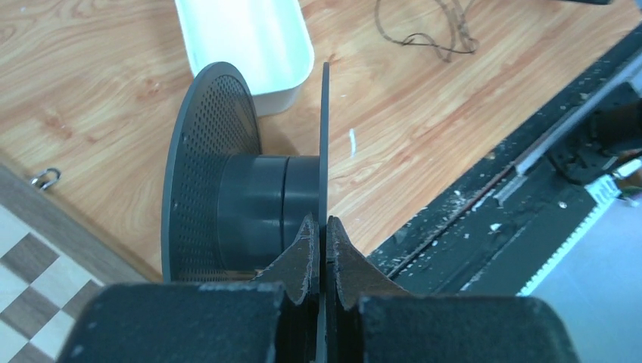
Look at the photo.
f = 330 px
Work out how far the surface at x=127, y=200 is from the camera's viewpoint. Report lengths in cm. Answer: Depth: 30.8 cm.
Which of these two is further from the camera: the surface at x=50, y=66, the surface at x=267, y=231? Answer: The surface at x=50, y=66.
From where the camera sits, does the surface at x=85, y=88 lie nearer than the surface at x=220, y=173? Write 1 for yes and 0 for no. Answer: 0
Taking the surface at x=339, y=226 as the reference, how far behind it is the surface at x=64, y=58 in depth in cm? Answer: Roughly 18.1 cm.
How far are the surface at x=127, y=200 and the surface at x=267, y=231 from each other in cm? Answer: My estimate is 20.6 cm.
How far from the surface at x=50, y=66 is the surface at x=85, y=88 in cm? Answer: approx 3.6 cm
